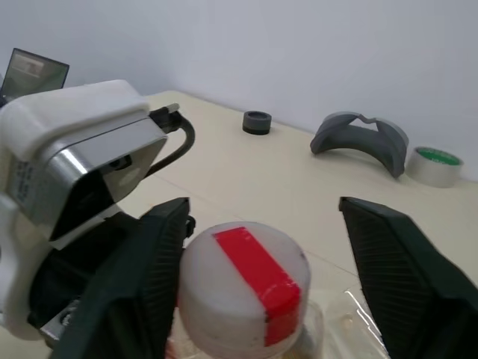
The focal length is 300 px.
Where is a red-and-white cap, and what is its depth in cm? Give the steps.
Pixel: (243, 284)
Endpoints: (178, 290), (309, 290)
Apparent size = 309 − 178 = 131 px
Physical size ≈ 3.6 cm
Depth = focal length × physical size ÷ apparent size = 300 × 3.6 ÷ 131 = 8.2 cm
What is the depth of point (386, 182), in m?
0.500
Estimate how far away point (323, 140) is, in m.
0.512
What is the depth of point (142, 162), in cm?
10.4
